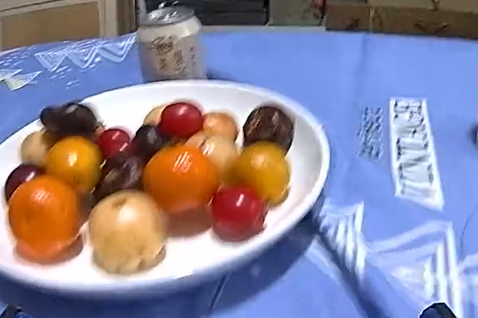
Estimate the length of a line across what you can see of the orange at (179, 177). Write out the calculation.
True span ≈ 4.1 cm
Opposite edges: (157, 152), (204, 204)
Span in pixels = √((204 − 157)² + (204 − 152)²) = 70 px
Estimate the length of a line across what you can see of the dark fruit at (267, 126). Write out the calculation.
True span ≈ 3.7 cm
Opposite edges: (244, 122), (293, 131)
Span in pixels = √((293 − 244)² + (131 − 122)²) = 50 px
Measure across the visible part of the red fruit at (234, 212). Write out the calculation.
True span ≈ 3.2 cm
Opposite edges: (212, 217), (266, 207)
Span in pixels = √((266 − 212)² + (217 − 207)²) = 55 px
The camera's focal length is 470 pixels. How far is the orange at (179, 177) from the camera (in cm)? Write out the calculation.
Distance = focal length × true span / span in pixels = 470 × 4.1 / 70 = 27.5 cm
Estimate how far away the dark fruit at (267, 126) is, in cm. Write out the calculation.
Distance = focal length × true span / span in pixels = 470 × 3.7 / 50 = 34.8 cm
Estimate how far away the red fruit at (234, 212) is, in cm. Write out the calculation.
Distance = focal length × true span / span in pixels = 470 × 3.2 / 55 = 27.3 cm
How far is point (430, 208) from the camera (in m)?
0.296
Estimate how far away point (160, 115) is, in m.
0.370
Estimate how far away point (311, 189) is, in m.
0.272
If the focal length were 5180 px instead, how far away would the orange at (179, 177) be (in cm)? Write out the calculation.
Distance = focal length × true span / span in pixels = 5180 × 4.1 / 70 = 303.4 cm
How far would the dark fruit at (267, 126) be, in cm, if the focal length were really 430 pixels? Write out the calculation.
Distance = focal length × true span / span in pixels = 430 × 3.7 / 50 = 31.8 cm
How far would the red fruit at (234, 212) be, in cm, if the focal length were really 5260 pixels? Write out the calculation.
Distance = focal length × true span / span in pixels = 5260 × 3.2 / 55 = 306.0 cm
